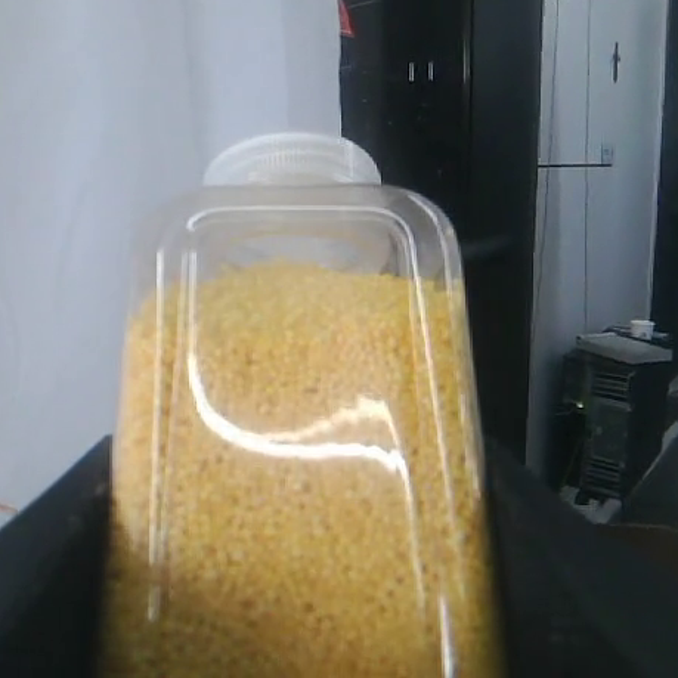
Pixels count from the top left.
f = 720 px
Tell me how far the end effector's fingertips are from the bottle at column 290, row 353. I need it in inches. No need to be exact.
Approximately 1 in.
